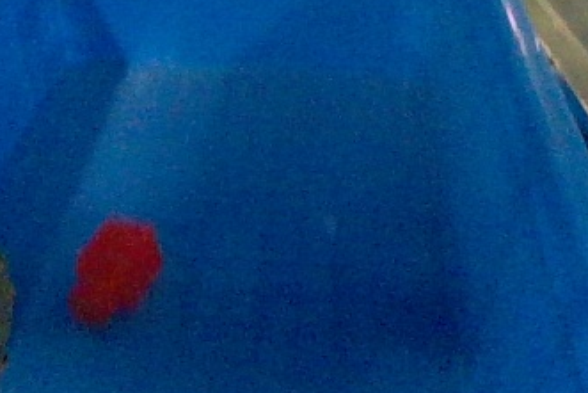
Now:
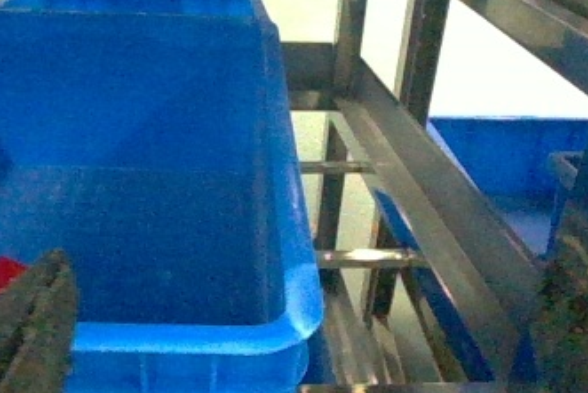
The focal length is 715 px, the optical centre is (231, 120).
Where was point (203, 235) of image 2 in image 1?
[368, 165]
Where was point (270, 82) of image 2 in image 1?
out of view
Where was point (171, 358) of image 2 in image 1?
out of view
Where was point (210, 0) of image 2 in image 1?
out of view
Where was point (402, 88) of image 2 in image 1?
out of view
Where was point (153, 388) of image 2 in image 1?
out of view
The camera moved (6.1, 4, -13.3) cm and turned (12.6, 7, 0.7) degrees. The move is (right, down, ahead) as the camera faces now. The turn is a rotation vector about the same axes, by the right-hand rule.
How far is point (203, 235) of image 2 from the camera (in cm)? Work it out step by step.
Same point in image 1: (368, 165)
Lens distortion: small
With the camera's turn undone = (368, 165) rotated by (-12.6, -7, -0.7) degrees = (284, 325)
Disparity in y = 325 - 235 = 90 px
Pixels from centre = 325 - 120 = 205 px
Depth = (focal length * move down - pixels from centre * move ahead) / disparity = (715 * 4 - 205 * (-13.3)) / 90 = (2860 - (-2726.5)) / 90 = 5586.5 / 90 = 62.1 cm
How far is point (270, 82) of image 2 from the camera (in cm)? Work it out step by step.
Same point in image 1: out of view, so can't triangulate
Depth by eye ≈ 52.7 cm
